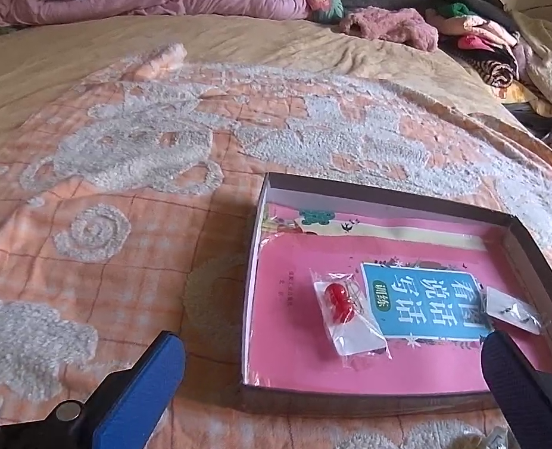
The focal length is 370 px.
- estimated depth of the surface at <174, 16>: 118.2cm
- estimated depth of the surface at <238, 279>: 30.0cm
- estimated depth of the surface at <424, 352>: 25.9cm
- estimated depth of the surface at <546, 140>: 132.4cm
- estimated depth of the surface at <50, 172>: 37.9cm
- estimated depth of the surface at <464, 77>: 106.7cm
